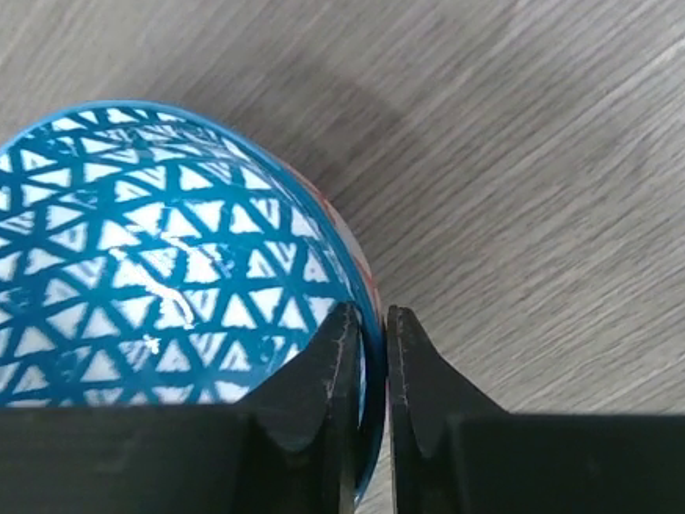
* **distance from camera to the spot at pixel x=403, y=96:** 16.7 centimeters
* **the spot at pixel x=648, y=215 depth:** 15.4 centimeters
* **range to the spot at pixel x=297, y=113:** 17.9 centimeters
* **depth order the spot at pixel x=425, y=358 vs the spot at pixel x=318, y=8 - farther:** The spot at pixel x=318, y=8
